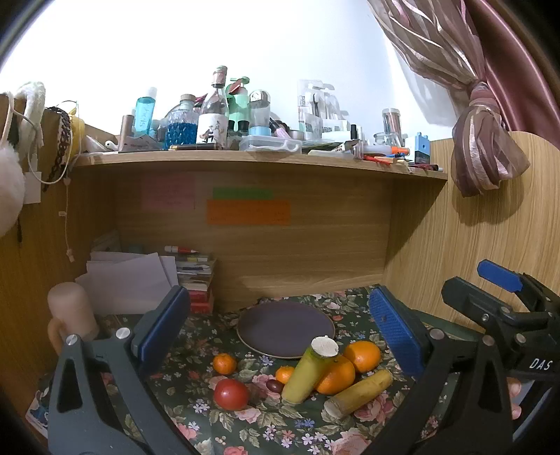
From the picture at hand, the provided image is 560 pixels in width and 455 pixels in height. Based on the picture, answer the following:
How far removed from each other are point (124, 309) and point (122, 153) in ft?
0.983

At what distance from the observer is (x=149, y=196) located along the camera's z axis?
1.504 feet

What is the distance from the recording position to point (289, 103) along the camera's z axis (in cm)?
49.9

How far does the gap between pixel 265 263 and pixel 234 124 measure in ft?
1.119

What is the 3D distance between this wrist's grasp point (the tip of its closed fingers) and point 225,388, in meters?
0.192

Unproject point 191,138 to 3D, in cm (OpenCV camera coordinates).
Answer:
(-14.4, -14.2, 30.8)

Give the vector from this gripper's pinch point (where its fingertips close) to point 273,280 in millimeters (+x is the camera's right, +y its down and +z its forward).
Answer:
(-16, 109, 427)

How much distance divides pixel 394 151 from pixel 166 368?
1.899ft

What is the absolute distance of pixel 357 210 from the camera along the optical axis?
22.43 inches

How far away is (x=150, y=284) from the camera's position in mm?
362

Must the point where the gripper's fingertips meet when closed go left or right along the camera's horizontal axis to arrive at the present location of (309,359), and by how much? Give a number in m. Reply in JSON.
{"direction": "right", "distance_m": 0.035}

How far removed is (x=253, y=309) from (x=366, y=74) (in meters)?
0.750

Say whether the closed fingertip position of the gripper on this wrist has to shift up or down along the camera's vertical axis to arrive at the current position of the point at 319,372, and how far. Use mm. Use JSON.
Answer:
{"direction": "down", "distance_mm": 142}

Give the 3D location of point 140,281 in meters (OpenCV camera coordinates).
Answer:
(-0.275, 0.110, 0.350)

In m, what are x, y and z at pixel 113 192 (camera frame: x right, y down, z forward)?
(-0.424, -0.085, 0.422)

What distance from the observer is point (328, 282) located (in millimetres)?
590

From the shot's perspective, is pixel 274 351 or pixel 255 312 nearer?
pixel 274 351

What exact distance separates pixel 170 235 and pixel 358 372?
49.8 cm

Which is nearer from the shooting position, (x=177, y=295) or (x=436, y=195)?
(x=177, y=295)

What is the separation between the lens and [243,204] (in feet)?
1.676

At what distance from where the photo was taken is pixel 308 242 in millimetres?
560

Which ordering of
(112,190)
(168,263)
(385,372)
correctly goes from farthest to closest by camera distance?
(112,190) > (168,263) > (385,372)

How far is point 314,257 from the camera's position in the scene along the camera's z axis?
0.569m

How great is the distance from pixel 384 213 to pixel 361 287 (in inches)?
9.28

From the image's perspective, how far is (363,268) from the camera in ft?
1.989

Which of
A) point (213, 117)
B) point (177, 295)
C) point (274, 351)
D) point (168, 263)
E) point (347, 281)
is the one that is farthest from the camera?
point (347, 281)

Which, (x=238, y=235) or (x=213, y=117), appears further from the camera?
(x=238, y=235)
